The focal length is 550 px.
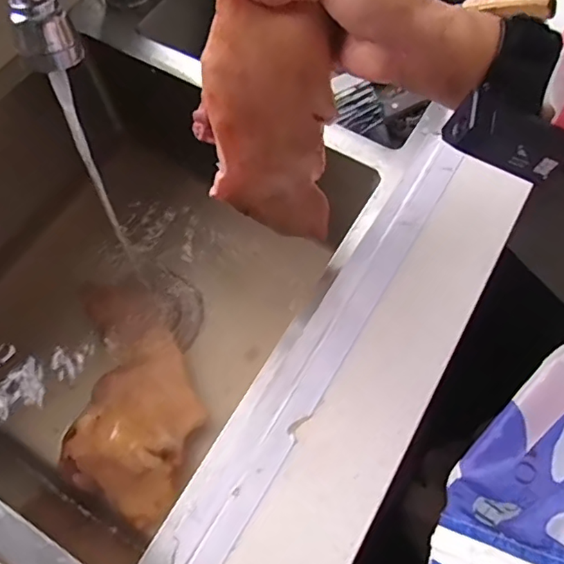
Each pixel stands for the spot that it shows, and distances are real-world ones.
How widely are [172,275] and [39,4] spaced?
33.8 centimetres

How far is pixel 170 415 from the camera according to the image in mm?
567

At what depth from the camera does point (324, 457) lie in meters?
0.392

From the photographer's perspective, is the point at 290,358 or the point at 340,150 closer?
the point at 290,358

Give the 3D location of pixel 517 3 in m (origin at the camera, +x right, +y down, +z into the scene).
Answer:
(0.225, -0.265, 0.503)

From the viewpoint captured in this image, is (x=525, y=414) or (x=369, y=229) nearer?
(x=525, y=414)

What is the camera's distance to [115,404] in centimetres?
56.1

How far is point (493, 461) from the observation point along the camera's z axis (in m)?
0.350

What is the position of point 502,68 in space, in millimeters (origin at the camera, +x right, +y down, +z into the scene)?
(125, -121, 303)

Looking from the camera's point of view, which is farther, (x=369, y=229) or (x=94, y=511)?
(x=94, y=511)

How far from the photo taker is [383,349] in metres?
0.422

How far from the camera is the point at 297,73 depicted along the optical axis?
33.6cm

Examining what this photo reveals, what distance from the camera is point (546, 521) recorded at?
27.7cm

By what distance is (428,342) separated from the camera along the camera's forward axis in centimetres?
42.4

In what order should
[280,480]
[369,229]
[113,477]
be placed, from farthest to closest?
[113,477]
[369,229]
[280,480]

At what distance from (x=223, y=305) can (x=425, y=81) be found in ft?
1.223

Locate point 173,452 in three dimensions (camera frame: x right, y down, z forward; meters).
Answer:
(-0.104, 0.164, 0.553)

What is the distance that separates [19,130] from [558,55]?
53.2 centimetres

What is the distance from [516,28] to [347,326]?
233 millimetres

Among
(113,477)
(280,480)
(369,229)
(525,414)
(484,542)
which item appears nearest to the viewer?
(484,542)

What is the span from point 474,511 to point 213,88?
0.947 feet

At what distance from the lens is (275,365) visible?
1.376 ft

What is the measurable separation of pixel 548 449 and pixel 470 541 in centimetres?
6.6
